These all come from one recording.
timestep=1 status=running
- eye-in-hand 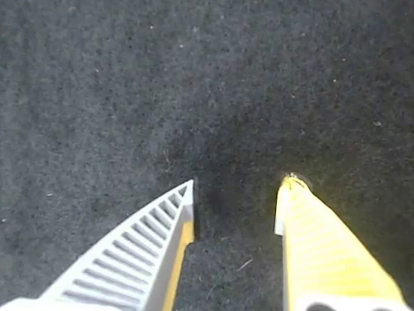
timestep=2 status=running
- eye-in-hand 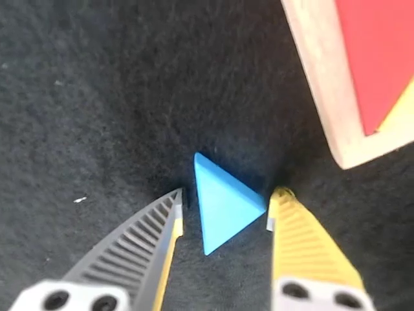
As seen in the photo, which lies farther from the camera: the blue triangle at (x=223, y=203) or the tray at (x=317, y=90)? The blue triangle
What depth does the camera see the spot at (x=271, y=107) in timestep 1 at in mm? 131 mm
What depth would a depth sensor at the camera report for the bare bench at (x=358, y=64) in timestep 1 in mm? 124 mm
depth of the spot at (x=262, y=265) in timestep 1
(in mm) 142 mm
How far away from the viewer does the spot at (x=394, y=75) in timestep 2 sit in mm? 94 mm
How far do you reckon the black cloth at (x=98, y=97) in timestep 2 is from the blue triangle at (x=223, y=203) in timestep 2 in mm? 63 mm
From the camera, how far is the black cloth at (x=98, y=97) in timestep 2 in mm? 102 mm
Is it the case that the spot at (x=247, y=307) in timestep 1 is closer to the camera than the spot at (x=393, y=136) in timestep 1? No
